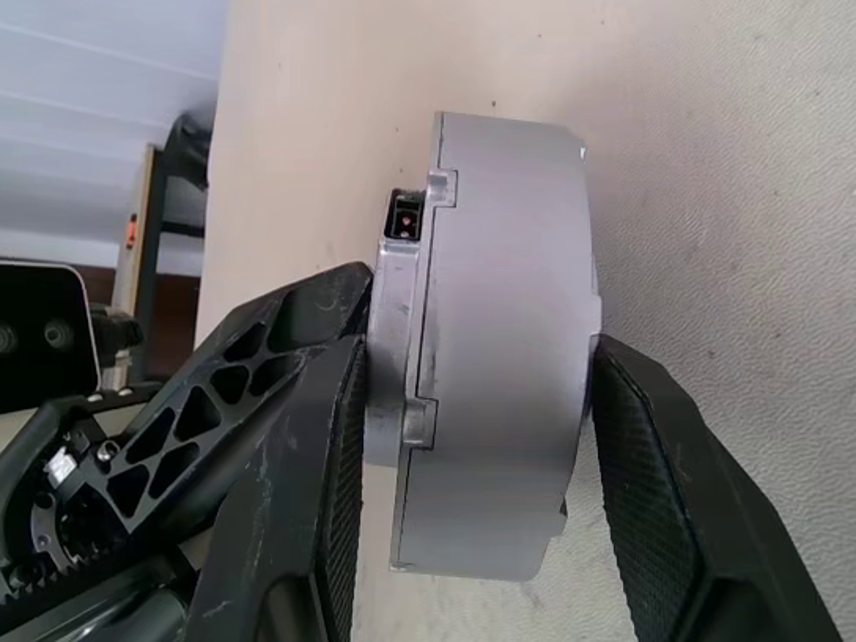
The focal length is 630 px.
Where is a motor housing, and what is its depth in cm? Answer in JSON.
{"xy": [494, 345], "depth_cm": 8.6}
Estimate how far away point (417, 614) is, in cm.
19.4
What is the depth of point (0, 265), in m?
0.158
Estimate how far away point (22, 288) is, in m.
0.161
